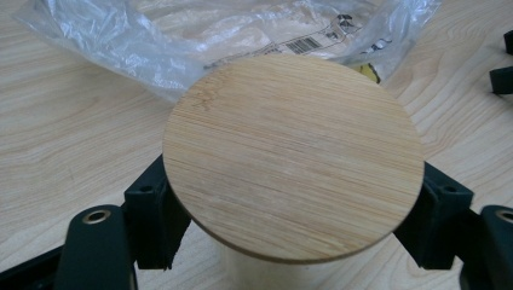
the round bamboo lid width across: 6.8 centimeters
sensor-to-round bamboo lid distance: 6.9 centimeters
